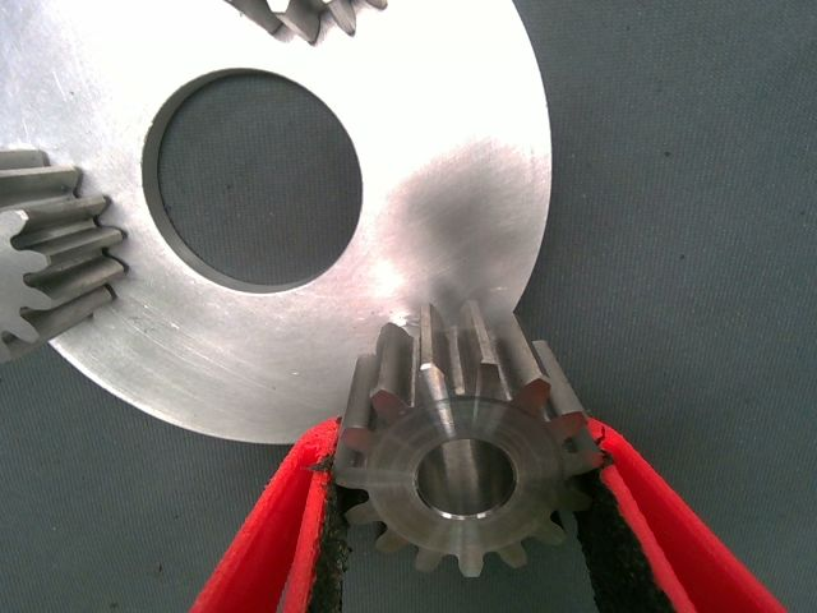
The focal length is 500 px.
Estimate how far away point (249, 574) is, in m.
0.064
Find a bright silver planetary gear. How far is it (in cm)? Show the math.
Location: (466, 441)
Endpoints: (346, 411), (585, 471)
Size in pixels = √((585 - 346)² + (471 - 411)²) = 246 px
True size ≈ 3.9 cm
Depth = focal length · true size / size in pixels = 500 · 3.9 / 246 = 7.9 cm
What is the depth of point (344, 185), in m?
0.114
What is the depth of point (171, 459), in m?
0.140
